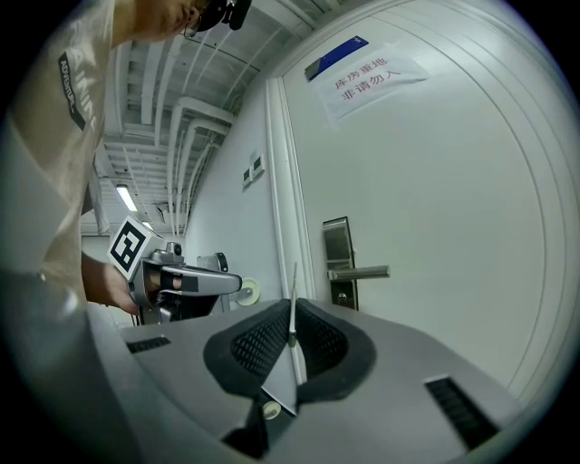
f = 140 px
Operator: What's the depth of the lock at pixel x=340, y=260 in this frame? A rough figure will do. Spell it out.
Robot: thirty-two centimetres
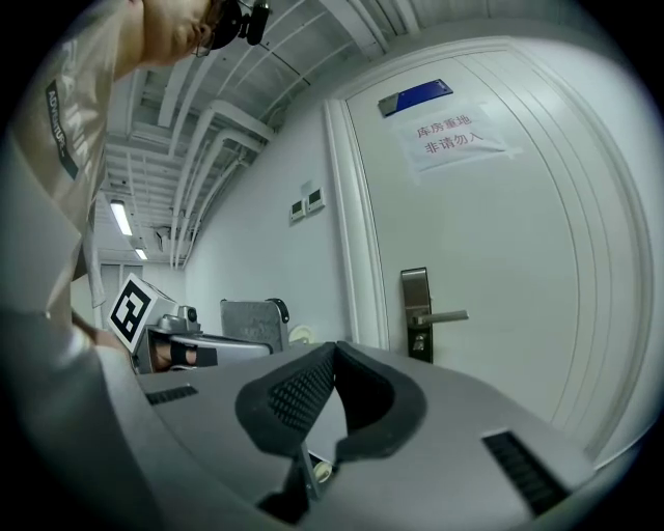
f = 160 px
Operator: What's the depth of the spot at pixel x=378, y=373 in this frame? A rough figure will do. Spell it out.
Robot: six centimetres
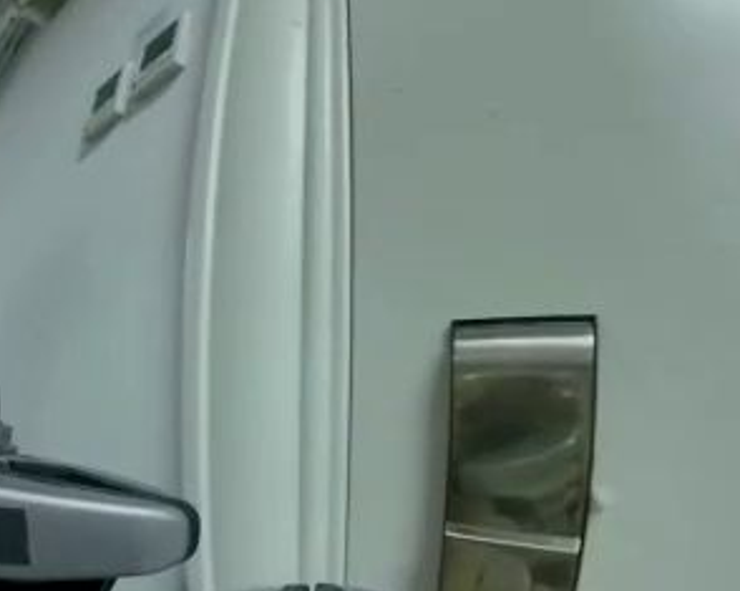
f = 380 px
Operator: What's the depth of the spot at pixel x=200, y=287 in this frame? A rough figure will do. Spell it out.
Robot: twenty-four centimetres
